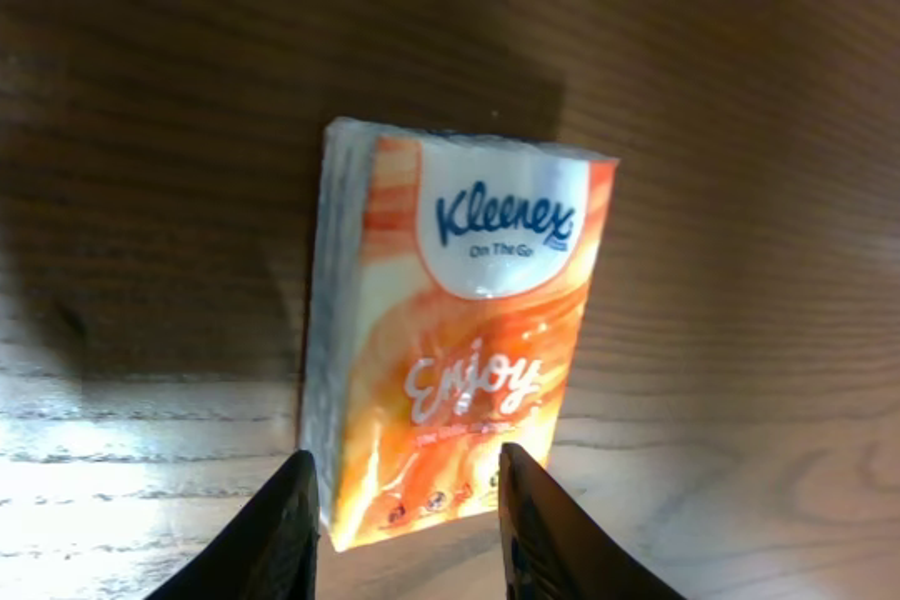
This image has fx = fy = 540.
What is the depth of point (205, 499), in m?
0.11
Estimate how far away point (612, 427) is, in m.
0.17
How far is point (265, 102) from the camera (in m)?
0.09
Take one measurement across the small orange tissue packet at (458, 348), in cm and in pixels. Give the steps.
Actual span: about 5.4 cm
Edges: (309, 330), (569, 362)
Apparent span = sqrt((569 - 309)^2 + (362 - 330)^2) = 262 px
